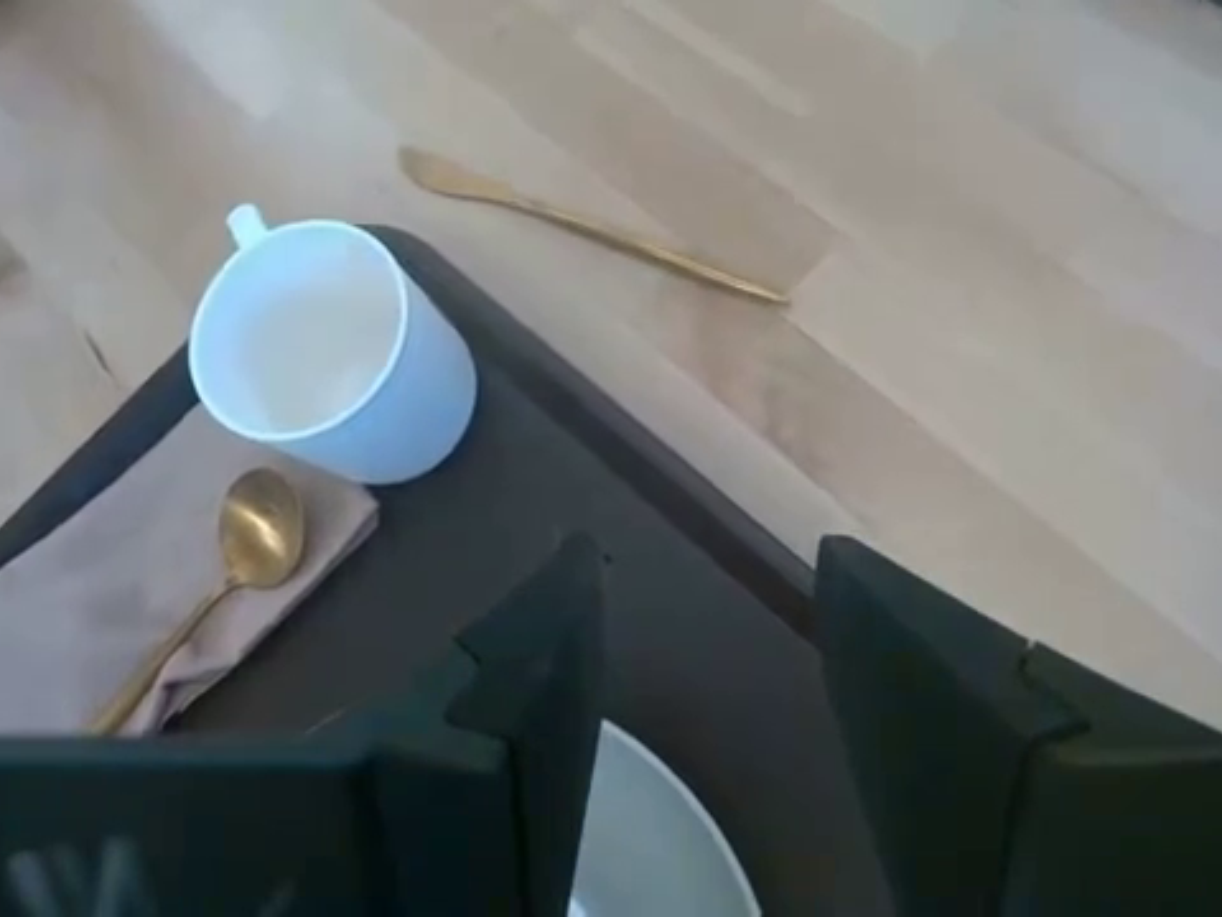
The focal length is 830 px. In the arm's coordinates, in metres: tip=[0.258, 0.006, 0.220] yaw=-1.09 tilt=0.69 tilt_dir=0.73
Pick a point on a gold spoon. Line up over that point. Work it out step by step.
Gold spoon: pixel (255, 538)
Where the gripper would land: (772, 680)
Offset right in the picture ≈ -0.219 m
Offset up in the picture ≈ 0.059 m
Picture right, in the arm's axes = (cos(yaw), sin(yaw)) = (cos(-1.09), sin(-1.09)) = (0.462, -0.887)
Picture up, in the arm's axes = (-sin(yaw), cos(yaw)) = (0.887, 0.462)
Move = offset right * picture right + offset up * picture up = -0.219 * (0.462, -0.887) + 0.059 * (0.887, 0.462) = (-0.049, 0.222) m
Goal = tip + move = (0.258, 0.006) + (-0.049, 0.222) = (0.209, 0.228) m
Distance to move = sqrt((-0.049)^2 + 0.222^2) = 0.227 m
Lined up before the move (within 0.02 m)? 0.227 >= 0.02, so no
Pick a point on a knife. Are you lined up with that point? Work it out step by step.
Knife: pixel (594, 233)
Where the gripper would land: (772, 680)
Offset right in the picture ≈ -0.074 m
Offset up in the picture ≈ 0.204 m
Picture right, in the arm's axes = (cos(yaw), sin(yaw)) = (cos(-1.09), sin(-1.09)) = (0.462, -0.887)
Picture up, in the arm's axes = (-sin(yaw), cos(yaw)) = (0.887, 0.462)
Move = offset right * picture right + offset up * picture up = -0.074 * (0.462, -0.887) + 0.204 * (0.887, 0.462) = (0.147, 0.160) m
Goal = tip + move = (0.258, 0.006) + (0.147, 0.160) = (0.405, 0.166) m
Distance to move = sqrt(0.147^2 + 0.160^2) = 0.217 m
Lined up (within 0.02 m)? 0.217 >= 0.02, so no
